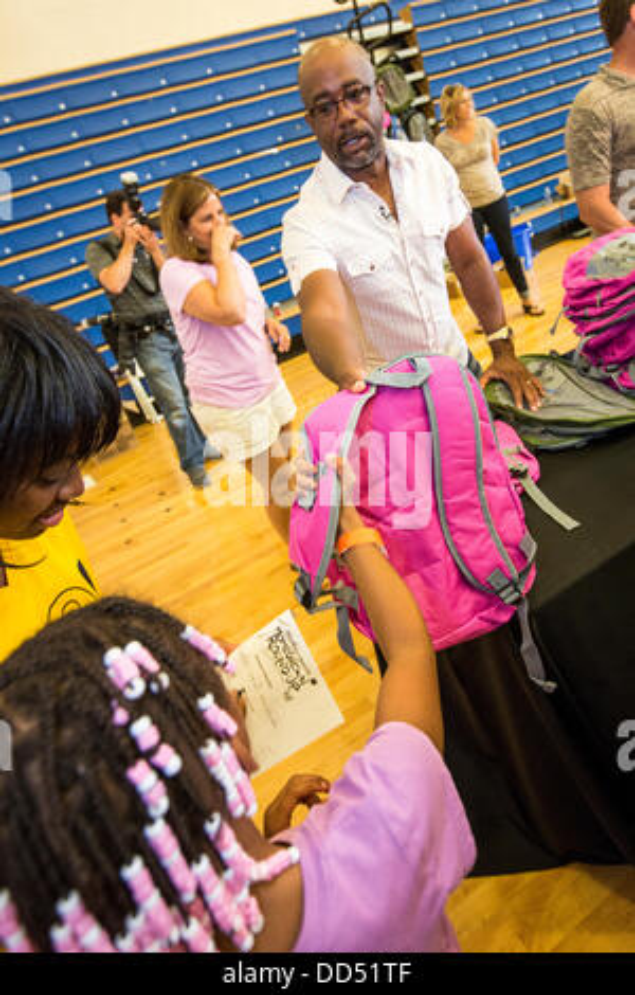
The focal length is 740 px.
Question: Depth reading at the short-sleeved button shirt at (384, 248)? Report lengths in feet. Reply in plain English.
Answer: About 5.1 ft.

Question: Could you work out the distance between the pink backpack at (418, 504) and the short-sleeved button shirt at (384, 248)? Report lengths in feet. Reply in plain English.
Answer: Somewhere around 2.2 ft.

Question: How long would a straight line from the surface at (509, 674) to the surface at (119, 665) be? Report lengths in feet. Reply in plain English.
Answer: I get 2.5 ft.

